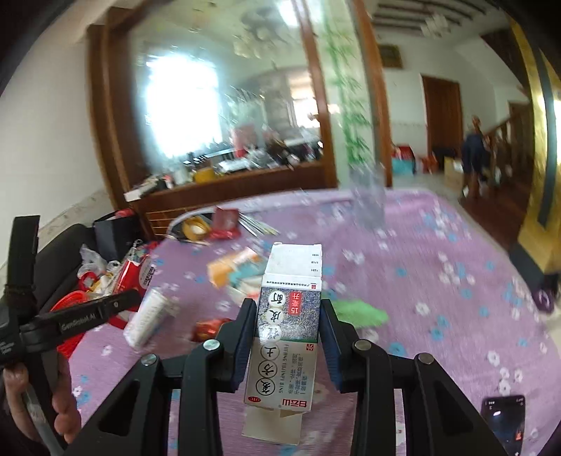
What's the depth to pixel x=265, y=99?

Approx. 1.022 metres

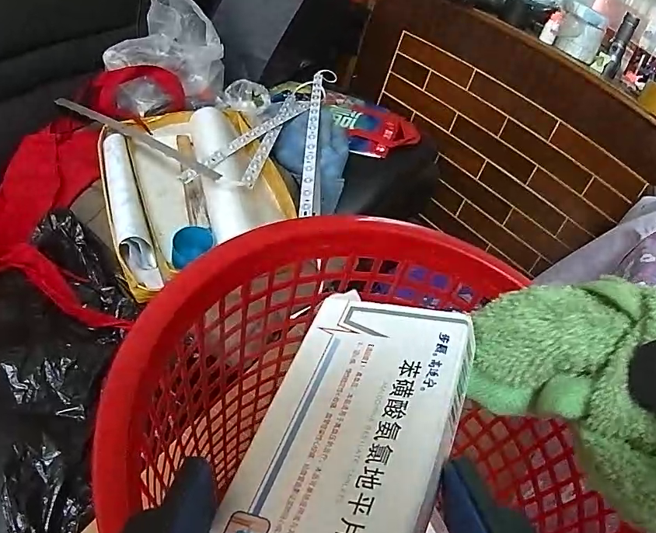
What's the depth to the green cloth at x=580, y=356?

Approx. 0.119 metres

